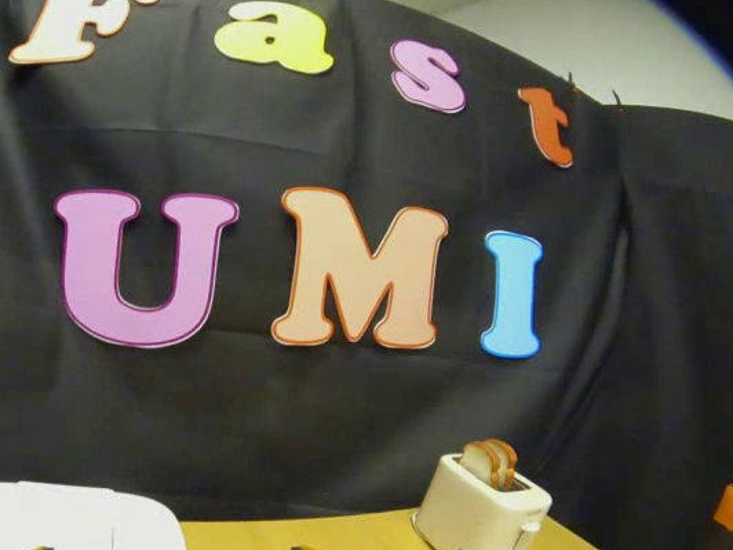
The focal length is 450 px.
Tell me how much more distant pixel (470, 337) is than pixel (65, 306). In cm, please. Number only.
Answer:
27.6
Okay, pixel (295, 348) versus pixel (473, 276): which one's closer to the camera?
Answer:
pixel (295, 348)
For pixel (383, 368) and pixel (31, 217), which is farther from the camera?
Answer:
pixel (383, 368)
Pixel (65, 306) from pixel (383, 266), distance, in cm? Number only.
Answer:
55.7
